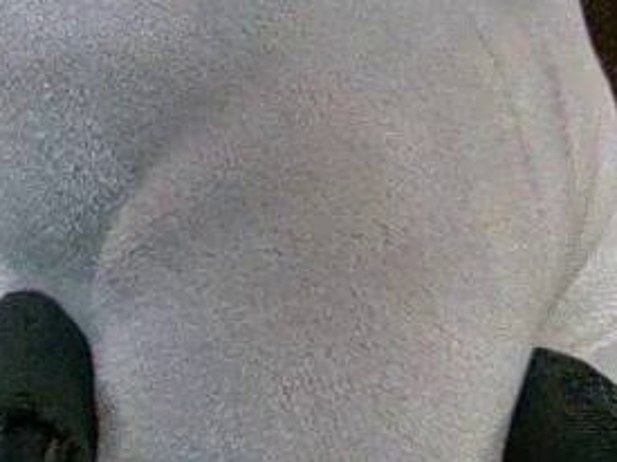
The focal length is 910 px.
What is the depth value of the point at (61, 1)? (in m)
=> approximately 0.082 meters
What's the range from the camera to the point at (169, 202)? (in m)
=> approximately 0.079 meters
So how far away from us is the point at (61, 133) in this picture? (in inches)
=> approximately 3.3 inches
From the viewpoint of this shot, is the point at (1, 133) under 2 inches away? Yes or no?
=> no
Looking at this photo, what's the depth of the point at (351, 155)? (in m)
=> approximately 0.077 meters
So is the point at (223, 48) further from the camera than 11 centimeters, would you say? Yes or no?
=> no
